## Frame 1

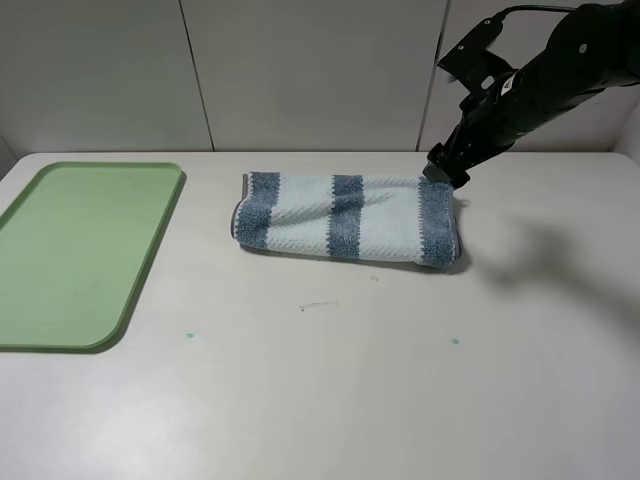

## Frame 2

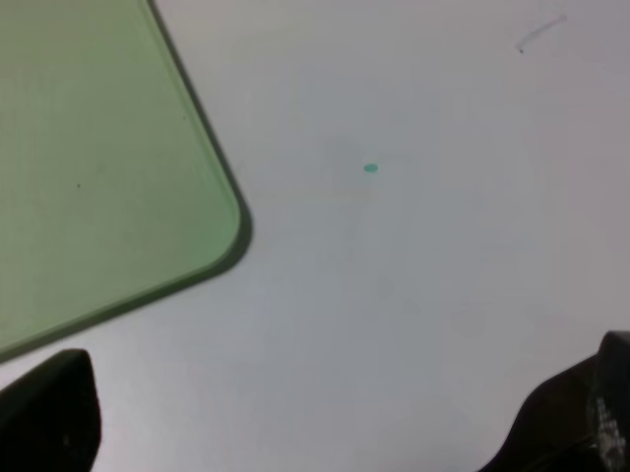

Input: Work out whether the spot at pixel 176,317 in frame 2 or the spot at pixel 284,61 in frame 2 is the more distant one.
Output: spot at pixel 284,61 in frame 2
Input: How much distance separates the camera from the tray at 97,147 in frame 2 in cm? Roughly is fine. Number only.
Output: 39
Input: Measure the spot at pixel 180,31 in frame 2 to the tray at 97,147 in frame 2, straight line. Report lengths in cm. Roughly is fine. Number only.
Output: 10
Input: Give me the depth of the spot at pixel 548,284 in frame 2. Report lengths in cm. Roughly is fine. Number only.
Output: 35
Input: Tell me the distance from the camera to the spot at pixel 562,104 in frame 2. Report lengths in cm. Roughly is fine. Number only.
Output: 40
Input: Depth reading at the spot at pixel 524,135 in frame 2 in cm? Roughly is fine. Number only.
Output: 39
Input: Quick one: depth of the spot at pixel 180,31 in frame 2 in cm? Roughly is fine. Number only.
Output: 42
